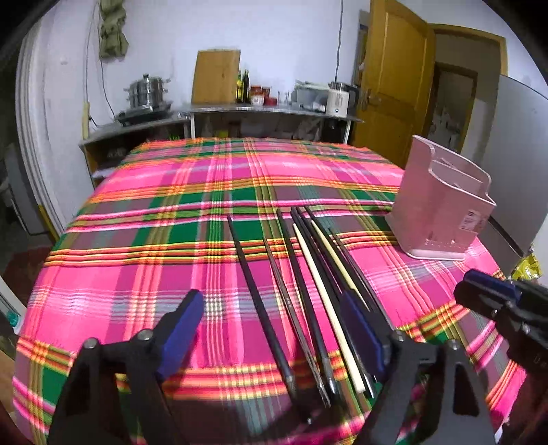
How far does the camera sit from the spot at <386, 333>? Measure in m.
0.070 m
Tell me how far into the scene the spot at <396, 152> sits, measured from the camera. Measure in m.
1.534 m
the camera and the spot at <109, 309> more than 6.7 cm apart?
yes
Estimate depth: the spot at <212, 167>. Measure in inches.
14.4 in
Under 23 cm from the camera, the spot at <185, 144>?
no
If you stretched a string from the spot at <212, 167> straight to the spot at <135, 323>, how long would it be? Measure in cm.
30.2 cm
